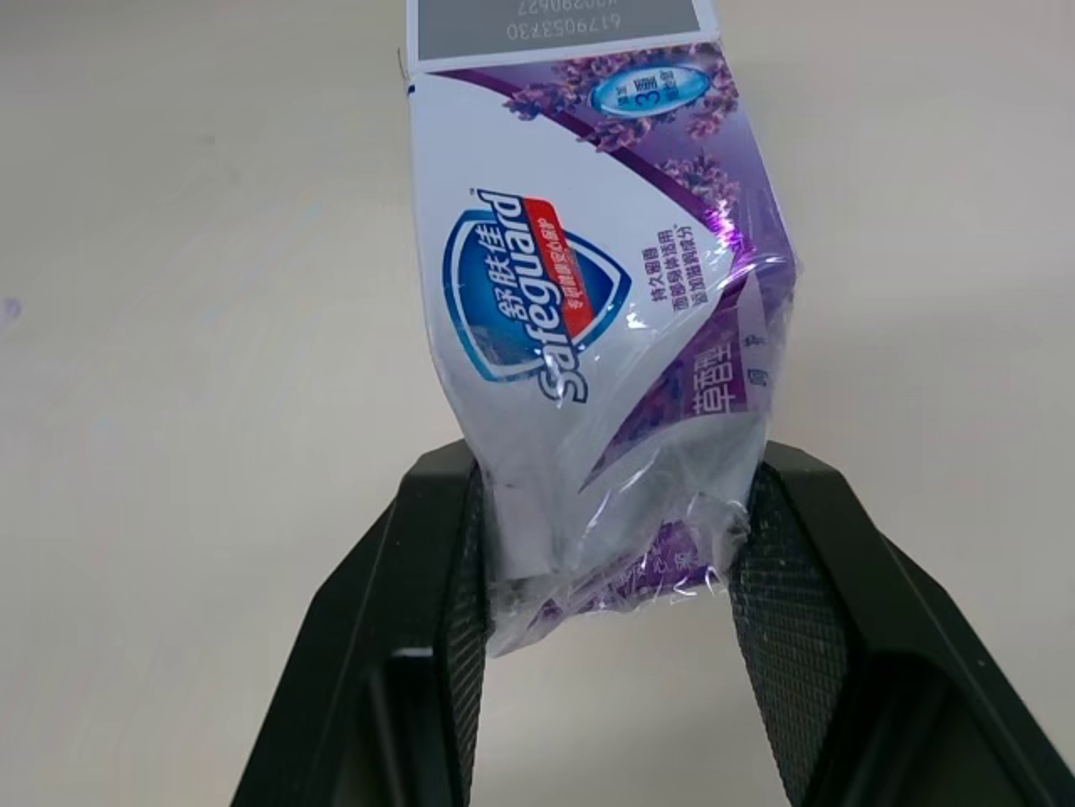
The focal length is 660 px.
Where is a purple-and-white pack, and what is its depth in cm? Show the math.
Pixel: (607, 251)
Opposite edges: (429, 329), (791, 292)
Apparent span = √((791 - 429)² + (329 - 292)²) = 364 px
True span ≈ 5.0 cm
Distance = focal length × true span / apparent span = 660 × 5.0 / 364 = 9.1 cm
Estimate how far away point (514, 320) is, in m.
0.086
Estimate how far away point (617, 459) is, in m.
0.083
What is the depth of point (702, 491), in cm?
8.5
